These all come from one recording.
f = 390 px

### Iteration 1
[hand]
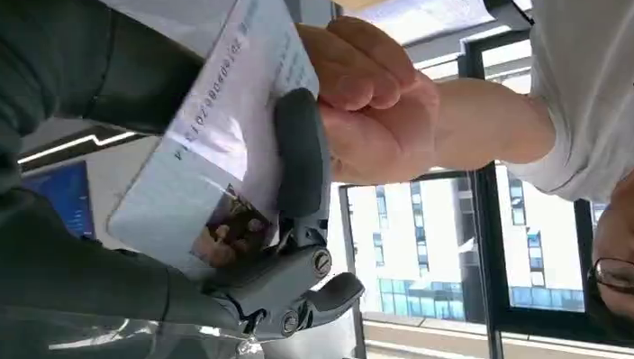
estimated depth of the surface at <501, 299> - 10.2 feet
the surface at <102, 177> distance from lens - 14.5 feet

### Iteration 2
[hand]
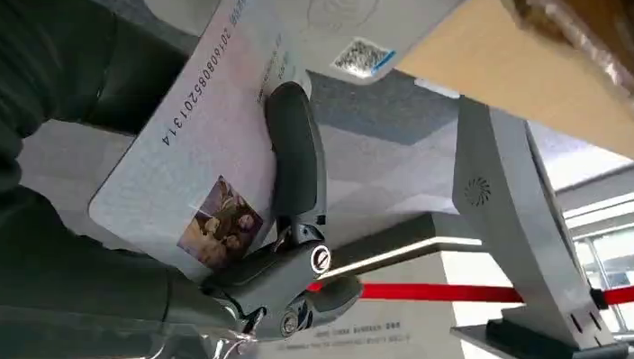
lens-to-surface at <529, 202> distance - 4.0 feet
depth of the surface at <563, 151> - 7.8 feet
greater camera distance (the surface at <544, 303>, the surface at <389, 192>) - the surface at <389, 192>

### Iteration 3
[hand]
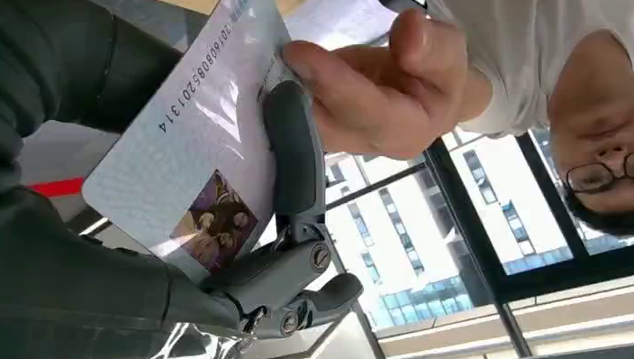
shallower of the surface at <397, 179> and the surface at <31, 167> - the surface at <31, 167>
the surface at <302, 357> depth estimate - 10.3 feet

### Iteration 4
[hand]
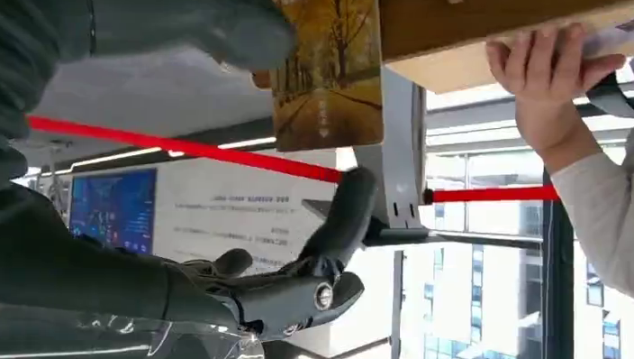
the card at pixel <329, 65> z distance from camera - 0.5 feet
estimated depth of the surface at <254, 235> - 12.3 feet
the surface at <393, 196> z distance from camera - 4.2 feet
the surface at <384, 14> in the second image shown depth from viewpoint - 0.6 feet

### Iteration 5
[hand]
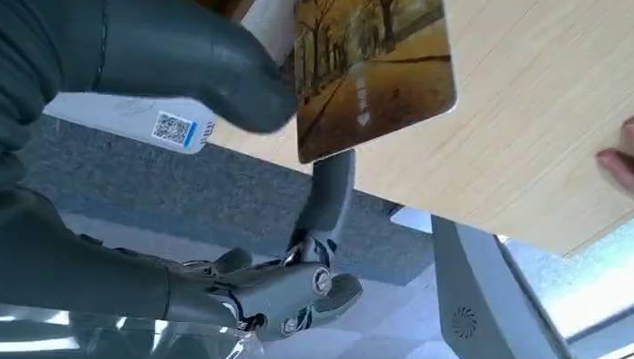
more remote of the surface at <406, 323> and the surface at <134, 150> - the surface at <406, 323>
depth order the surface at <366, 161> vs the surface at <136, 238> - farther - the surface at <136, 238>
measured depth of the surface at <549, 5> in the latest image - 0.9 feet
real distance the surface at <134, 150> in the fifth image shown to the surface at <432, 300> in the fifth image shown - 5.7 feet
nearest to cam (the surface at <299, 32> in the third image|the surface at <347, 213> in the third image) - the surface at <299, 32> in the third image
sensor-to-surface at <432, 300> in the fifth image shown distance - 7.2 feet
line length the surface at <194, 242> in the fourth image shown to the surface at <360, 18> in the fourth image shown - 14.5 feet
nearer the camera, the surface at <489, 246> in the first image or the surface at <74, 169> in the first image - the surface at <489, 246> in the first image
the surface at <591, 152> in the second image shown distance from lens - 8.0 feet
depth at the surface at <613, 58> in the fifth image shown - 1.0 feet
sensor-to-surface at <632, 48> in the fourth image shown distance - 1.5 feet
